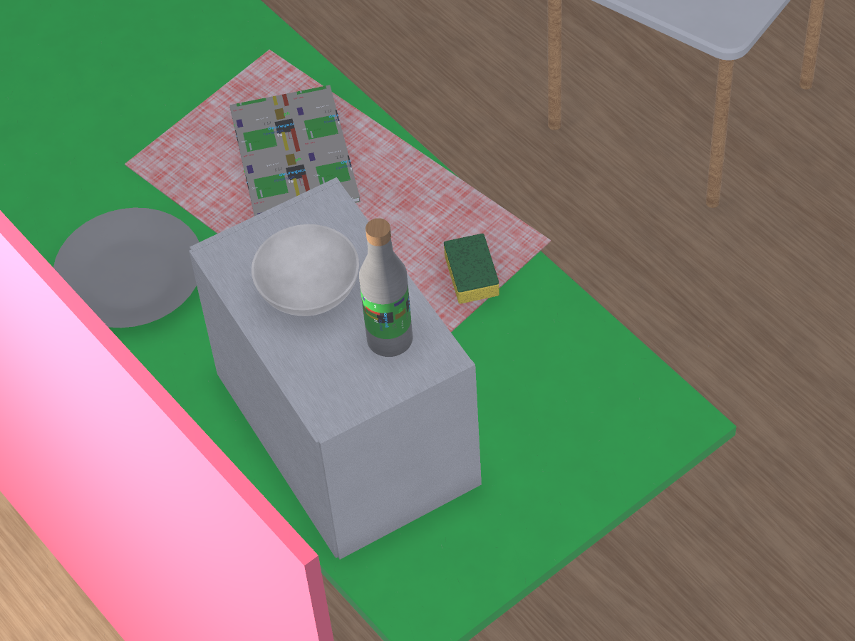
the bowl at (305, 269) camera range - 278 cm
camera depth of pixel (26, 241) - 262 cm
pixel (168, 298) vs the bottle at (385, 293) nearer - The bottle at (385, 293)
deeper object, the book at (291, 146) vs pixel (211, 241) - The book at (291, 146)
pixel (240, 409) depth value - 301 cm
sensor-to-plate at (130, 265) distance - 318 cm
